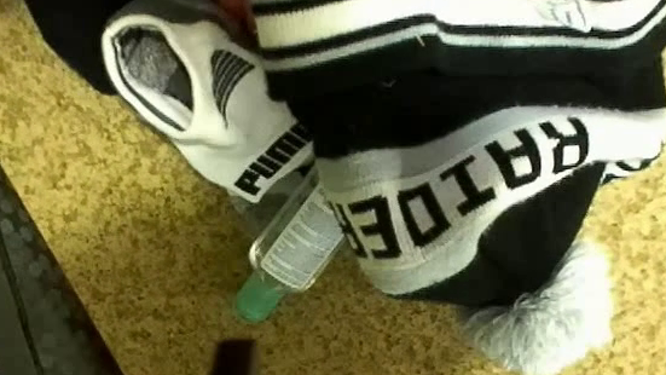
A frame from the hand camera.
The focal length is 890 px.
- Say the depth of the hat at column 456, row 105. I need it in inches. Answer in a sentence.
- Measured from the camera, the hat at column 456, row 105 is 15.7 in away.
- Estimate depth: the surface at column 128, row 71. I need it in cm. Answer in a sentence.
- The range from the camera to the surface at column 128, row 71 is 42.6 cm.
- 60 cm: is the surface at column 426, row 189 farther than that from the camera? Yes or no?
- No
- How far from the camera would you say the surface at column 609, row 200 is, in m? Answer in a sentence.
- The distance from the camera to the surface at column 609, row 200 is 0.479 m.
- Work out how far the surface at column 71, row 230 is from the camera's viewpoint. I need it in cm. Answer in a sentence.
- Measured from the camera, the surface at column 71, row 230 is 55.4 cm away.
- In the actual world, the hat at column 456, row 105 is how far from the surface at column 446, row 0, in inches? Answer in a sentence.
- The distance from the hat at column 456, row 105 to the surface at column 446, row 0 is 1.8 in.
